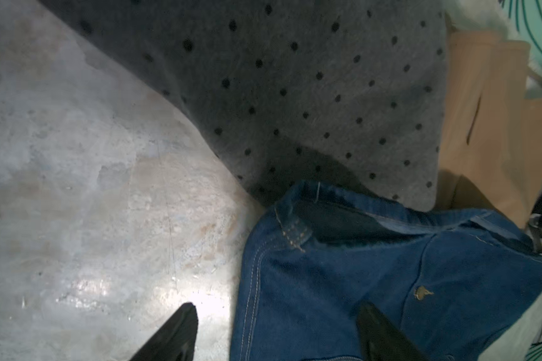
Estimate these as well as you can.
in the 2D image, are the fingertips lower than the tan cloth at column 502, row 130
yes

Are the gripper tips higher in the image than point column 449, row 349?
yes

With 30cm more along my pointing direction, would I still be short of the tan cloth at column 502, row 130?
no

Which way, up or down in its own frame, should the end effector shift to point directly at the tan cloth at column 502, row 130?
up

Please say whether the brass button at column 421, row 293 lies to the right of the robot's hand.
yes

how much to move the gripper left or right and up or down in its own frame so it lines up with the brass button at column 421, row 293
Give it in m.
right by 0.178m, down by 0.139m

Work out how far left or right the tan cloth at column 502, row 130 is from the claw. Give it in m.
right by 0.236m

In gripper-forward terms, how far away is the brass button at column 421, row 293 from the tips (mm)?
114mm

